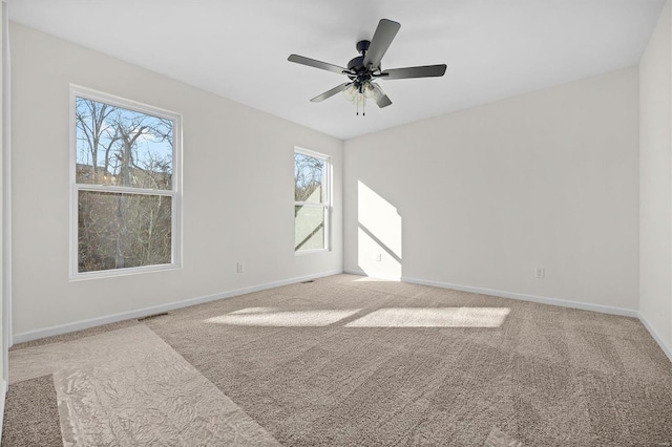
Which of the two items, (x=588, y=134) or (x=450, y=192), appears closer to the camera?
(x=588, y=134)

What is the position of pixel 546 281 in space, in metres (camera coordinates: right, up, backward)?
(2.54, -0.70, -3.63)

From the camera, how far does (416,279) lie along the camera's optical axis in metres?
4.75

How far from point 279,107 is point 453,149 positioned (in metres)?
2.54

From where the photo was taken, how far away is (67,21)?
95.4 inches

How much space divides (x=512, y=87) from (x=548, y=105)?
47cm

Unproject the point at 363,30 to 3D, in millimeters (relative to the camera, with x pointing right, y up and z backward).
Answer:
(231, 1600, -2500)

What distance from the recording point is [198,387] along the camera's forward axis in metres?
1.79

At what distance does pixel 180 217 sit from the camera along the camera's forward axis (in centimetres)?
345

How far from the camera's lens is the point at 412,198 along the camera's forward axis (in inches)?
189

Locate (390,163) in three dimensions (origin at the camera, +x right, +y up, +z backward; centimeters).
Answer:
(91, 102, -507)

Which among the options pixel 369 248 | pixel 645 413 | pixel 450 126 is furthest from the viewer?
pixel 369 248

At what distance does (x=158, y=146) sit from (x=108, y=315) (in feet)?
5.92

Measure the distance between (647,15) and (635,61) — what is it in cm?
90

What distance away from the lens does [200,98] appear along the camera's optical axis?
3605 mm

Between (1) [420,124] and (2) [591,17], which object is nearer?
(2) [591,17]

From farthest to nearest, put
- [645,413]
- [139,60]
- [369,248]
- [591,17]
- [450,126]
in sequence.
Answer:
[369,248]
[450,126]
[139,60]
[591,17]
[645,413]

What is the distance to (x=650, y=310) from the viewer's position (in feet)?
8.80

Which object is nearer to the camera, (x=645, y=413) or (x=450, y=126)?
(x=645, y=413)

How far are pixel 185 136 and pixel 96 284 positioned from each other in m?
1.77

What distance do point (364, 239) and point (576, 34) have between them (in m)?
3.79

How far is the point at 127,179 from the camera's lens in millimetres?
3098

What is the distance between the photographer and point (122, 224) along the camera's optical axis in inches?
121
